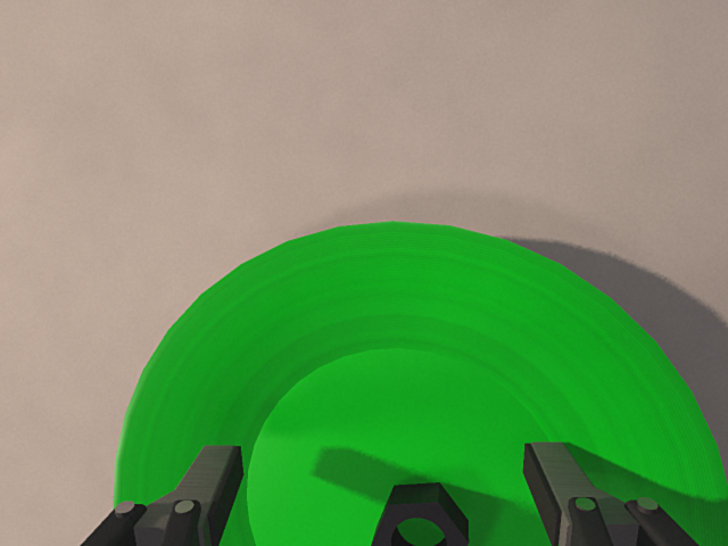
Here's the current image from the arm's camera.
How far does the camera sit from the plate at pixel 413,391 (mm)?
177
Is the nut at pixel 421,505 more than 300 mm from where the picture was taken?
No
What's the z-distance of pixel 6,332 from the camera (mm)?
206
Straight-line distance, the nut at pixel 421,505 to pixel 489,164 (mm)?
105
